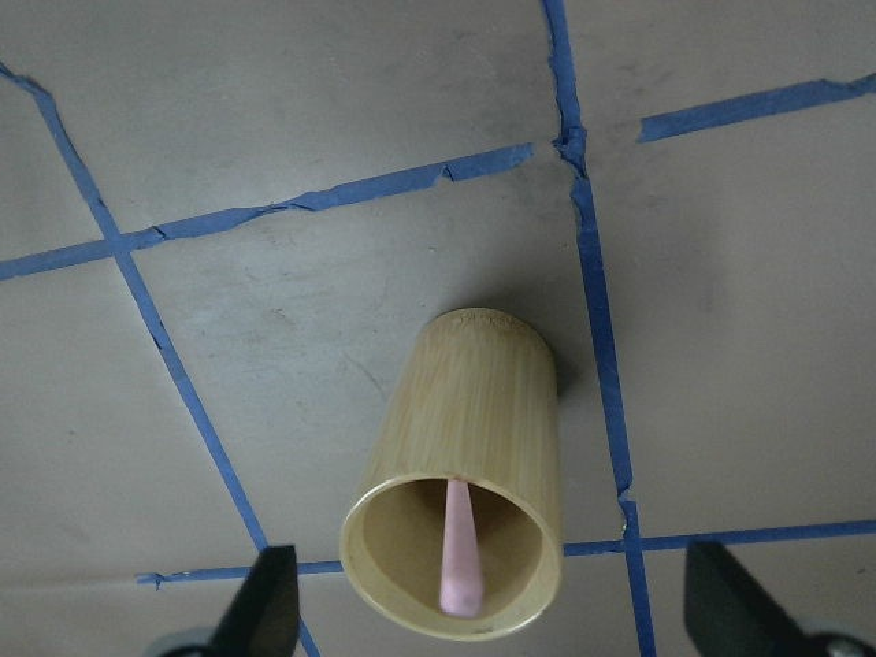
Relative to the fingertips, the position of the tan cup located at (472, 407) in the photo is higher.
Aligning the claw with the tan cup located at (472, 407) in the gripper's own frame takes 0.0 cm left and 2.1 cm up.
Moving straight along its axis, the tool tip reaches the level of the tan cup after 8.4 cm.
